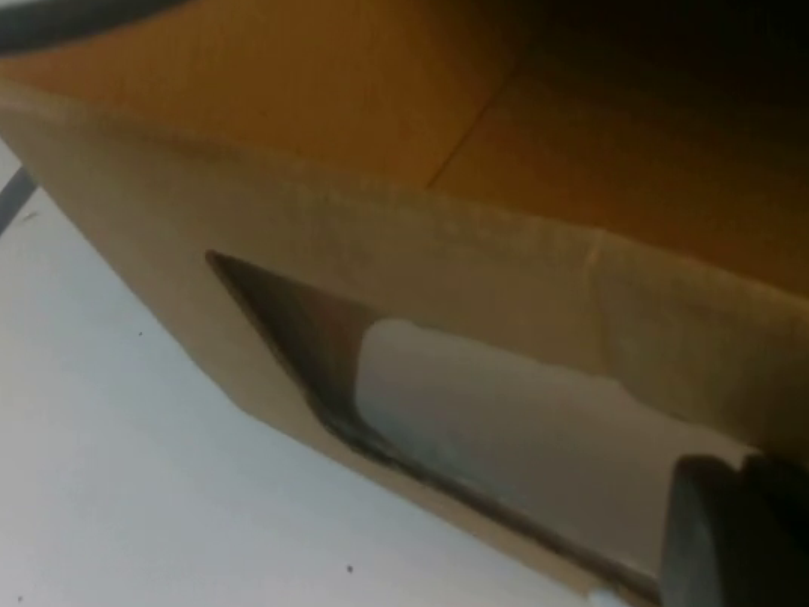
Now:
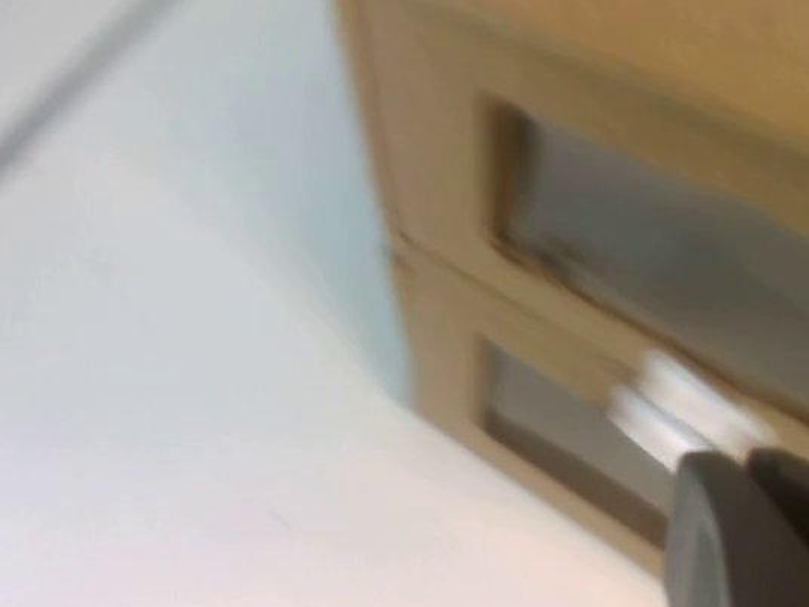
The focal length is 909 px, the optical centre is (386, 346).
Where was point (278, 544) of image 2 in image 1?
[355, 591]
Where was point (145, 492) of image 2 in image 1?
[200, 549]
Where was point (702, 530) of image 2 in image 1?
on the gripper
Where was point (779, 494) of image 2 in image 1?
on the gripper
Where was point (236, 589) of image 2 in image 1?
out of view
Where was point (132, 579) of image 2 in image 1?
out of view
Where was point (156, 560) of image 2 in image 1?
out of view
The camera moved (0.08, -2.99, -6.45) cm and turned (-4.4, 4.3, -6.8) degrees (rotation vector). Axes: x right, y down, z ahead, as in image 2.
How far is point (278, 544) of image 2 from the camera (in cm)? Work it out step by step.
Same point in image 1: (355, 591)
Lens distortion: small
Without the rotation = (355, 591) rotated by (4.4, -4.3, 6.8) degrees = (263, 510)
Shift in y = 510 - 544 = -34 px
Pixels from centre = 510 - 346 = 164 px
Depth = (focal length * move down - pixels from centre * move ahead) / shift = (909 * (-2.99) - 164 * (-6.45)) / (-34) = (-2717.91 - (-1057.8)) / (-34) = -1660.11 / (-34) = 48.8 cm
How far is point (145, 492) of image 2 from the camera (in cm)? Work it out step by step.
Same point in image 1: (200, 549)
Lens distortion: small
Without the rotation = (200, 549) rotated by (4.4, -4.3, 6.8) degrees = (112, 453)
Shift in y = 453 - 492 = -39 px
Pixels from centre = 453 - 346 = 107 px
Depth = (focal length * move down - pixels from centre * move ahead) / shift = (909 * (-2.99) - 107 * (-6.45)) / (-39) = (-2717.91 - (-690.15)) / (-39) = -2027.76 / (-39) = 52.0 cm
